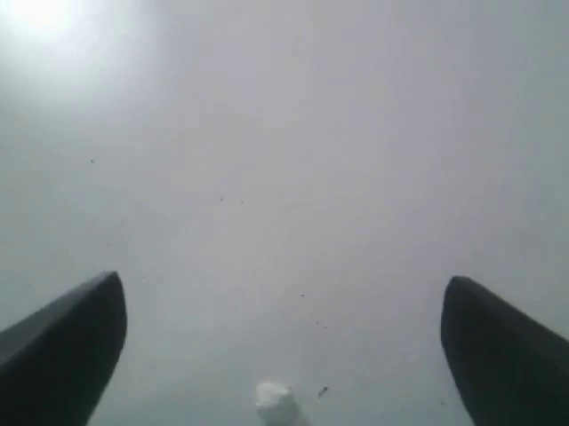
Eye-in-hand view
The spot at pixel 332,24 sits 38.5 cm from the camera.
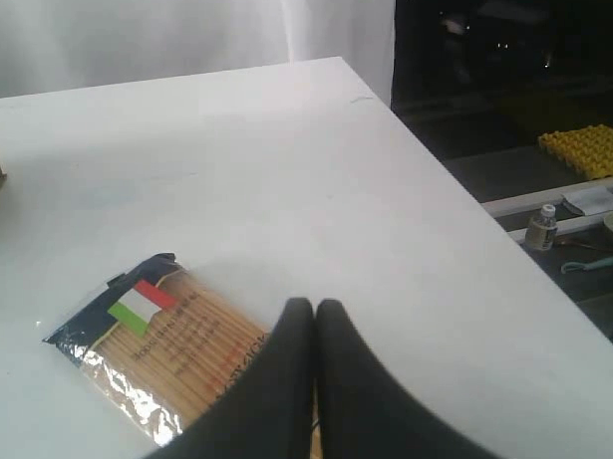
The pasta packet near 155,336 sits 30.7 cm from the camera.
